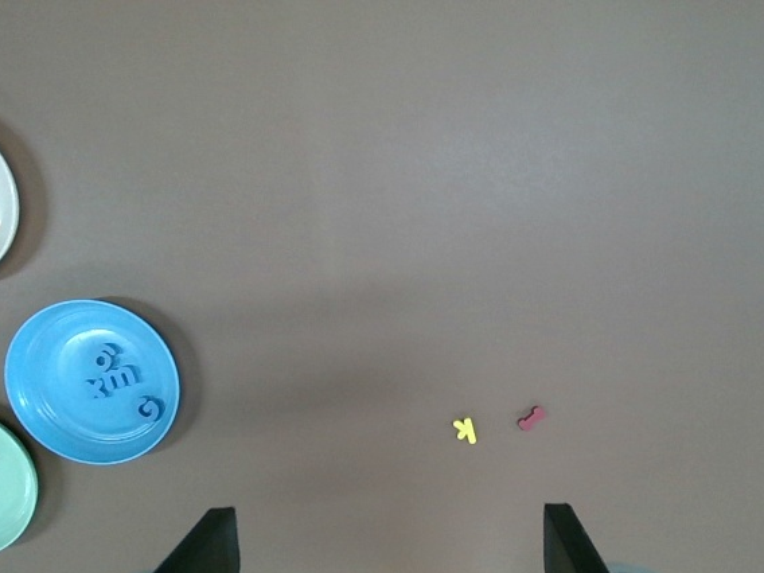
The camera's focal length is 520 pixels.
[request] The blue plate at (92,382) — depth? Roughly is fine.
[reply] 61 centimetres
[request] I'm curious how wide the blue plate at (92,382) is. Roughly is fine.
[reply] 20 centimetres
